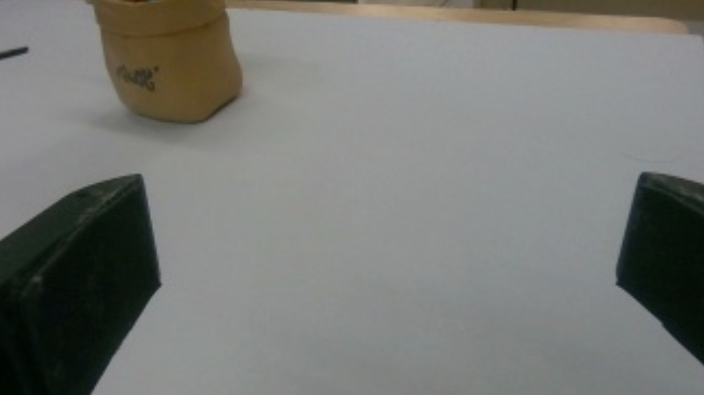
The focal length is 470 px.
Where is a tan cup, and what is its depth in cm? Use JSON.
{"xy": [172, 65], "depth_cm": 27.7}
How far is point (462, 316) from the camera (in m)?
0.166
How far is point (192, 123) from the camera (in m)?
0.302
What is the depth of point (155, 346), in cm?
16.9
